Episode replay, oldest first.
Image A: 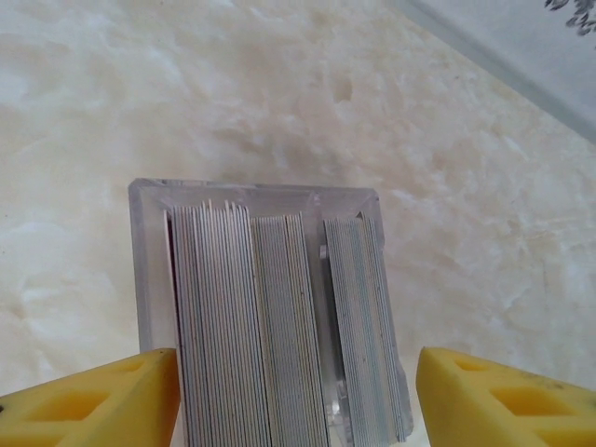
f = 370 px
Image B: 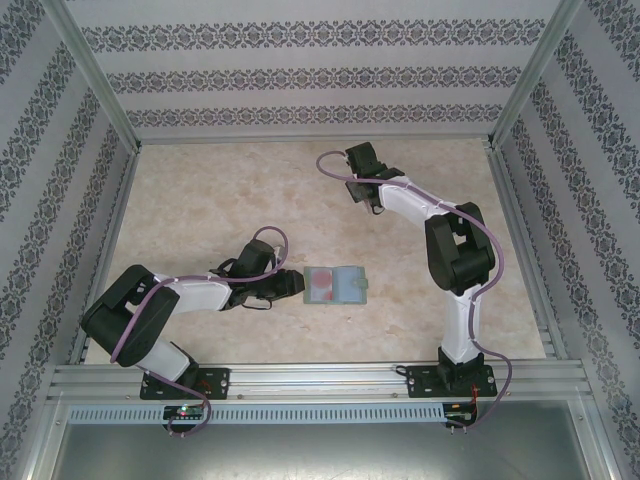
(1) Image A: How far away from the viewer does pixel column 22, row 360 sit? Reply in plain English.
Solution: From the look of it, pixel column 22, row 360 is 139 mm from the camera.
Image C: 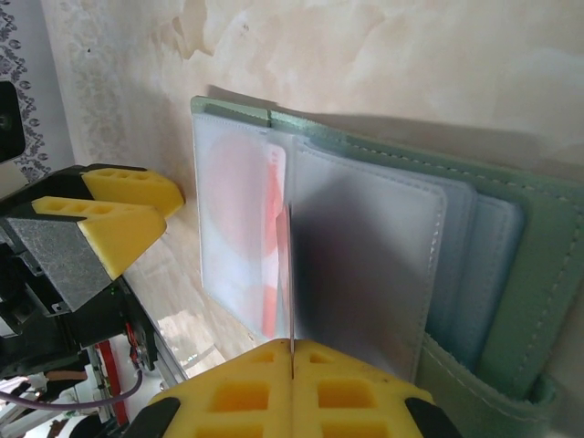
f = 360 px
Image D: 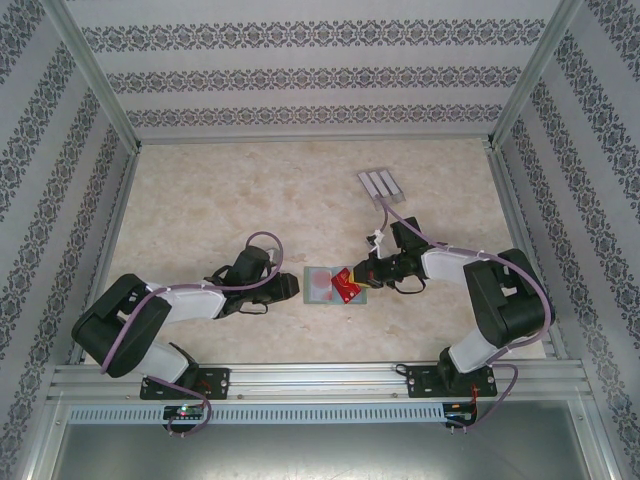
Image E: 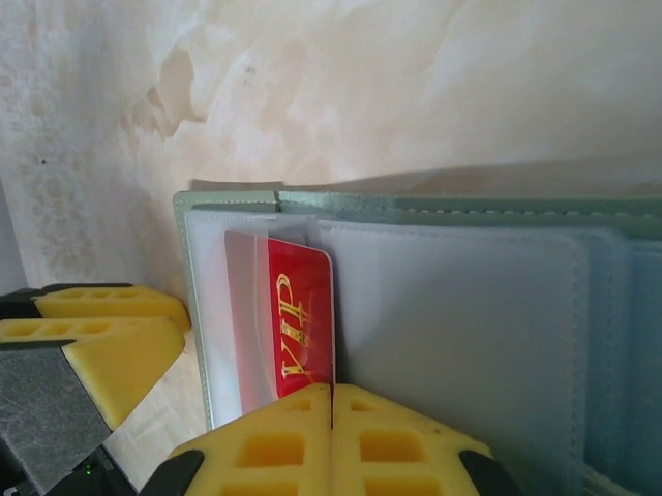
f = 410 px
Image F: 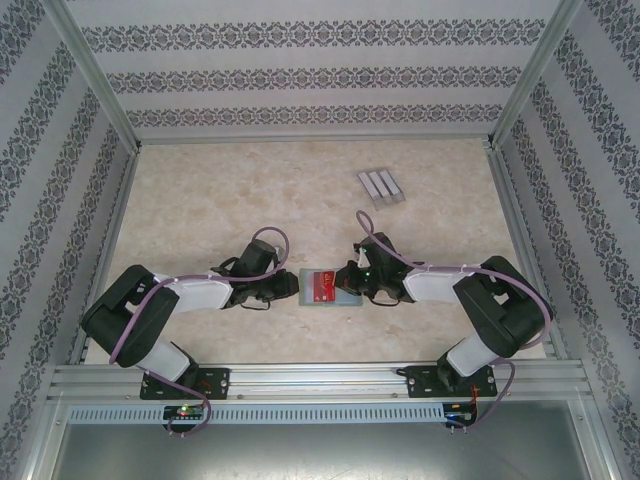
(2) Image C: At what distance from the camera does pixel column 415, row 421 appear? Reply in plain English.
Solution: Pixel column 415, row 421 is at a depth of 57 mm.
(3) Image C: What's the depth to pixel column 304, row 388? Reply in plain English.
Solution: From where the picture was taken, pixel column 304, row 388 is about 67 mm away.
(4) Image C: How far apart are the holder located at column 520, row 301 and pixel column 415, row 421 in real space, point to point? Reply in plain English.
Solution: The holder located at column 520, row 301 and pixel column 415, row 421 are 39 mm apart.
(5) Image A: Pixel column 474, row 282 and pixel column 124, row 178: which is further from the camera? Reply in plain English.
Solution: Of the two, pixel column 474, row 282 and pixel column 124, row 178, the farther is pixel column 474, row 282.
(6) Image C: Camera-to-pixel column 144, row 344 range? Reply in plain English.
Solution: The distance between the lens and pixel column 144, row 344 is 417 mm.
